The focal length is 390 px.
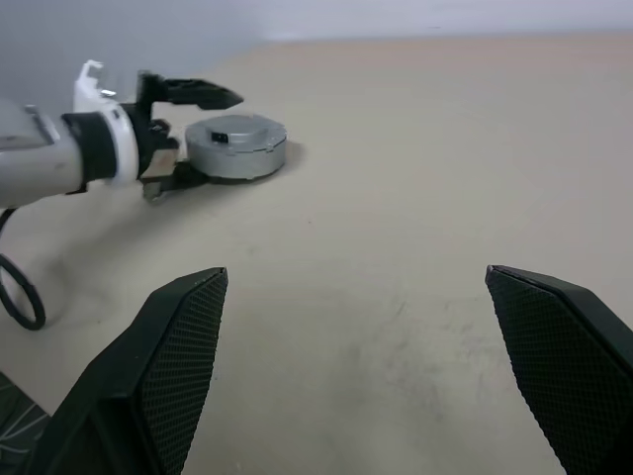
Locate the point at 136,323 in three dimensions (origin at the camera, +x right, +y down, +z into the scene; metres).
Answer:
(-0.031, 0.015, 0.070)

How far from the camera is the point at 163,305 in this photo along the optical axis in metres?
0.075

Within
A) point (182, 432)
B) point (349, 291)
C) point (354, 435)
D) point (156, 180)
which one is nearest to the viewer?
point (182, 432)

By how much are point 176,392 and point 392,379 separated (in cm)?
12.8

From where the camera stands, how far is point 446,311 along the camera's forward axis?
0.200 meters

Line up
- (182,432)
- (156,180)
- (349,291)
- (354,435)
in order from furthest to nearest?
(156,180) > (349,291) > (354,435) > (182,432)

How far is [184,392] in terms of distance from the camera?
72mm

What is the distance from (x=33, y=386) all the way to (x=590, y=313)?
0.241 metres

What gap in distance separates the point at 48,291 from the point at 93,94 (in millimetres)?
138

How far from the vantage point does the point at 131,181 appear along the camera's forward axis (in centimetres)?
27.2

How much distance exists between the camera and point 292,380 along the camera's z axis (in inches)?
7.13

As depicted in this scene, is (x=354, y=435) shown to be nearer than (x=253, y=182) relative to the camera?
Yes

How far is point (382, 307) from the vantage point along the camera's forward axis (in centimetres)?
20.8

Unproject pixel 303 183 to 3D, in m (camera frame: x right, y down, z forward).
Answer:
(-0.006, -0.045, 0.318)

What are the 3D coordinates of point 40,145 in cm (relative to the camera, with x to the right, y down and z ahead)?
(-15.9, -5.4, 22.6)

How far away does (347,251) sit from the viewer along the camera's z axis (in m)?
0.247

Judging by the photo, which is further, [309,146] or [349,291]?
[309,146]

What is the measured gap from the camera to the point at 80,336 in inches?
8.67

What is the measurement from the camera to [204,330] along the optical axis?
0.277 ft

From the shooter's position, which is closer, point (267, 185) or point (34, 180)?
point (34, 180)

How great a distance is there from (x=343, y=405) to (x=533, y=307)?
11.0cm

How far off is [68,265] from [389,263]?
219mm

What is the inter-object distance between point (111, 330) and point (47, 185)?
9.7 cm
